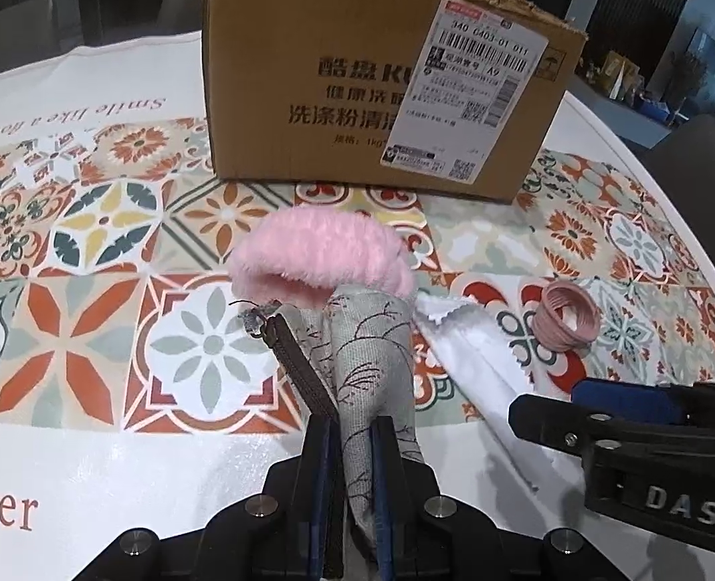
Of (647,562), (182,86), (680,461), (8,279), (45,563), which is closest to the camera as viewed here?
(680,461)

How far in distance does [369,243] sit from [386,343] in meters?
0.07

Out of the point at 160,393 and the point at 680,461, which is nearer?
the point at 680,461

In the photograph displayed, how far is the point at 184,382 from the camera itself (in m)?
0.18

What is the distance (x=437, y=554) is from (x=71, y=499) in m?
0.17

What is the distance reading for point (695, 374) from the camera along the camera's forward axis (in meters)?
0.24

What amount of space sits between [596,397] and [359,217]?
0.14 metres

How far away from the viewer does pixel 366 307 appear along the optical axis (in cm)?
13.4

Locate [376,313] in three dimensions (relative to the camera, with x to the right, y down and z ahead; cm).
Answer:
(0.6, 0.8, 13.3)

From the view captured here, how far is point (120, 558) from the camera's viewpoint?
0.06 metres

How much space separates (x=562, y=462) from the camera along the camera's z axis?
185 mm

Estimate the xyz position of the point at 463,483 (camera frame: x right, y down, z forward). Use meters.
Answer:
(0.051, 0.090, 0.174)

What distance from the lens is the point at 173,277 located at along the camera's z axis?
221 millimetres

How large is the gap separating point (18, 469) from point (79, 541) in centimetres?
5.1

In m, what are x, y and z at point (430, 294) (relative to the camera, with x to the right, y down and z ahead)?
(0.043, 0.002, 0.241)

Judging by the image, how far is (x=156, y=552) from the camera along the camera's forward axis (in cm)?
6.1

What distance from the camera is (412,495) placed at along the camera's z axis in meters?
0.09

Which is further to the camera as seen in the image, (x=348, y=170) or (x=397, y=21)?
(x=348, y=170)

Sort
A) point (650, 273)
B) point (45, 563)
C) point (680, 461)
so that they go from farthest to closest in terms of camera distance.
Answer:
point (650, 273) → point (45, 563) → point (680, 461)

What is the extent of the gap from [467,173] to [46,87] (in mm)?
526

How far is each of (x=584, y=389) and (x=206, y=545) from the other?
17.1 centimetres

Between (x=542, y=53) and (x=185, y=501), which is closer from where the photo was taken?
(x=185, y=501)

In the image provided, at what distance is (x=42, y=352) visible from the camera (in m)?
0.18
